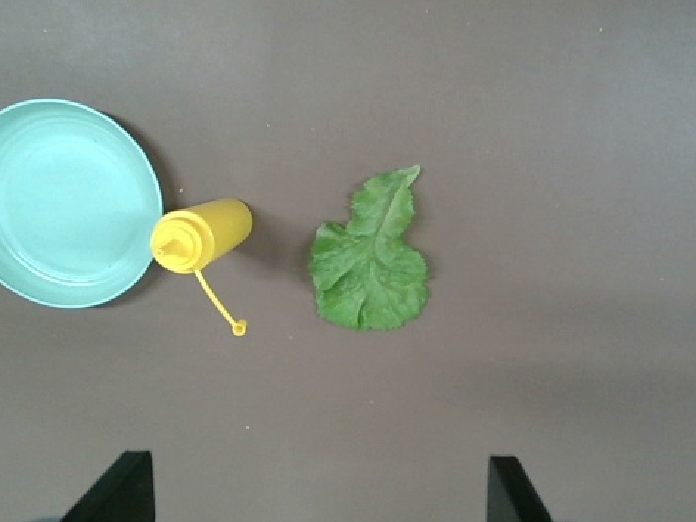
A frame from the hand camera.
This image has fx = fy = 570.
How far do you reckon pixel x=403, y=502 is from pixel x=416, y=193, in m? 0.333 metres
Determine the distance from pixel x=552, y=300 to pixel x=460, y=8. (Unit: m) 0.289 metres
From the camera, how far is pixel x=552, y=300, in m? 0.560 metres
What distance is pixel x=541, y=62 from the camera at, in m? 0.514 metres
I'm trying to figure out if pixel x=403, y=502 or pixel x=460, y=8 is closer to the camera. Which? Pixel x=460, y=8
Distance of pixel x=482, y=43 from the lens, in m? 0.513 metres
